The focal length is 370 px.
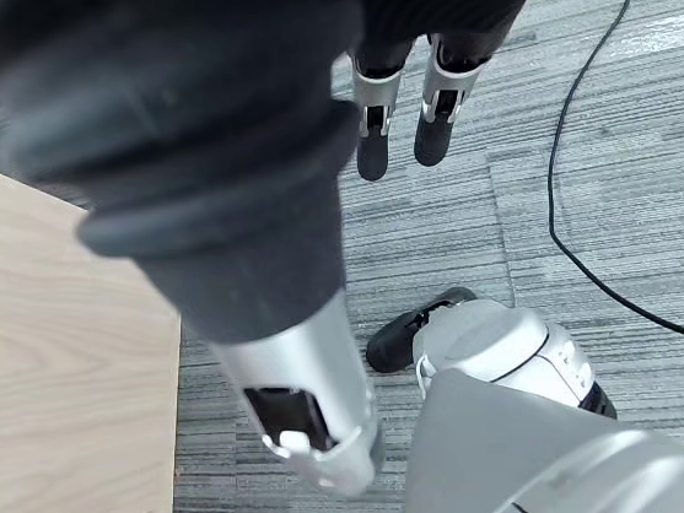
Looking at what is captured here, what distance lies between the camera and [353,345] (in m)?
0.067

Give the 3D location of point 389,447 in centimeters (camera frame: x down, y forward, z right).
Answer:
(28.6, 56.0, 7.0)

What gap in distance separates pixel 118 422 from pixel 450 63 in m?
0.602

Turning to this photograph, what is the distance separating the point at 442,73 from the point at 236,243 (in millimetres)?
119

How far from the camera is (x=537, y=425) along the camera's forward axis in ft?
0.476

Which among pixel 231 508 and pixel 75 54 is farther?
pixel 231 508

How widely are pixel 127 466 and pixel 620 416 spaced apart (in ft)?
2.238

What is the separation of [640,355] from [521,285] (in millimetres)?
169

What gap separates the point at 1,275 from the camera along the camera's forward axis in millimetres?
385

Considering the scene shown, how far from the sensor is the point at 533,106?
64.7cm

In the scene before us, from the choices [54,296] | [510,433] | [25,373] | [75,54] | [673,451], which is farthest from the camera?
[54,296]

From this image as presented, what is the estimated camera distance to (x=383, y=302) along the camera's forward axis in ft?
2.033

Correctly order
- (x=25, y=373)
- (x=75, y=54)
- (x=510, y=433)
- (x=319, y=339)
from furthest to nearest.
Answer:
(x=25, y=373) → (x=510, y=433) → (x=319, y=339) → (x=75, y=54)

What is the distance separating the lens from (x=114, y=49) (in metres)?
0.037

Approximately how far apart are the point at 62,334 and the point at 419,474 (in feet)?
1.574

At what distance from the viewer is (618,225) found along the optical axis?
0.578m

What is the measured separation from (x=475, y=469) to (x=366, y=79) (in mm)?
150

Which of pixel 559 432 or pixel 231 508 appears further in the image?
pixel 231 508

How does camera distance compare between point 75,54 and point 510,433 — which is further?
point 510,433

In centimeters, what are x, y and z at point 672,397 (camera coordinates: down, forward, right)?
(18.3, 50.8, 42.8)

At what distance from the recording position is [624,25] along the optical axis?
0.638 m

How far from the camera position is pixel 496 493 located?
0.406ft

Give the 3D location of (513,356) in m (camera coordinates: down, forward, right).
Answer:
(0.067, 0.257, 0.114)
